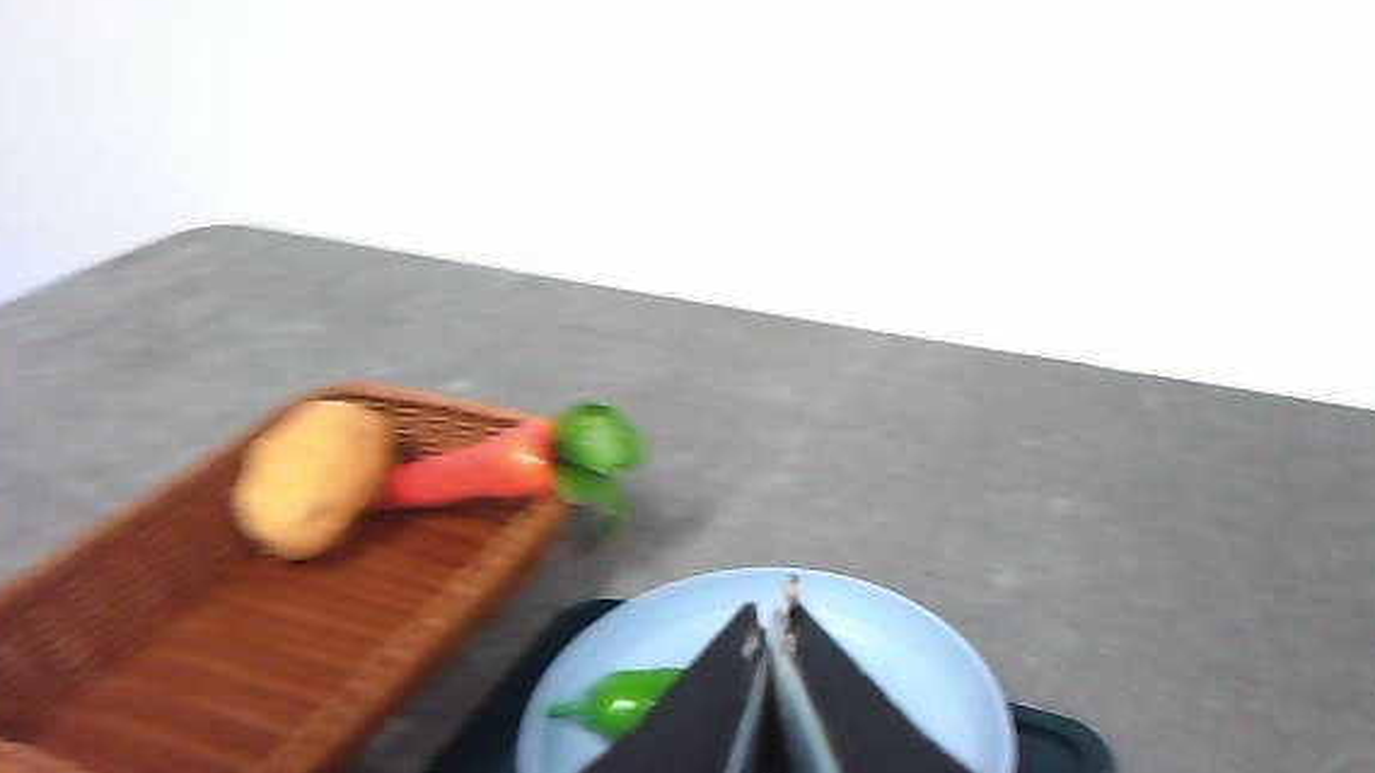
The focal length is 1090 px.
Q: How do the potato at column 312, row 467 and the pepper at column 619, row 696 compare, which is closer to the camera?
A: The pepper is closer.
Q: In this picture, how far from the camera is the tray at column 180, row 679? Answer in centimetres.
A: Maybe 49.1 cm.
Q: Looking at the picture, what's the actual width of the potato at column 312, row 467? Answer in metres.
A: About 0.085 m across.
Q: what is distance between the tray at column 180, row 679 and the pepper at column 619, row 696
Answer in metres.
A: ~0.205 m
